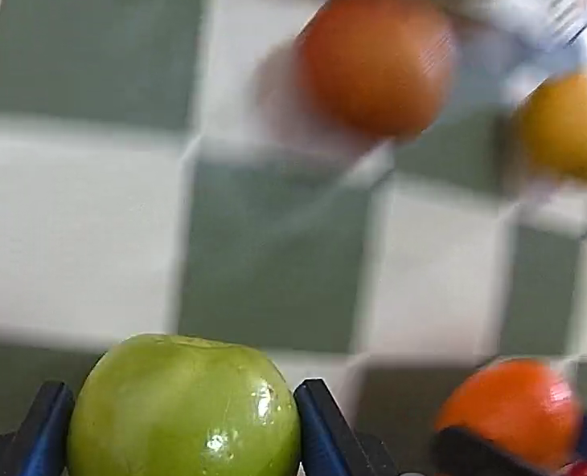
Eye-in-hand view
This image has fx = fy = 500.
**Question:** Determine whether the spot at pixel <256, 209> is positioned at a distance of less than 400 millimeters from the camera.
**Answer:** Yes

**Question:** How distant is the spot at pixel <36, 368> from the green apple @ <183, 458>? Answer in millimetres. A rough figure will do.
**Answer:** 106

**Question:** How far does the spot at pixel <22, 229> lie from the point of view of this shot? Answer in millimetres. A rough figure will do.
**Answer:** 161

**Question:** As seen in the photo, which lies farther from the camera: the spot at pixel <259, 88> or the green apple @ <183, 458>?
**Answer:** spot at pixel <259, 88>

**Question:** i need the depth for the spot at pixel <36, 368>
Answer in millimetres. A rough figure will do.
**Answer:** 164

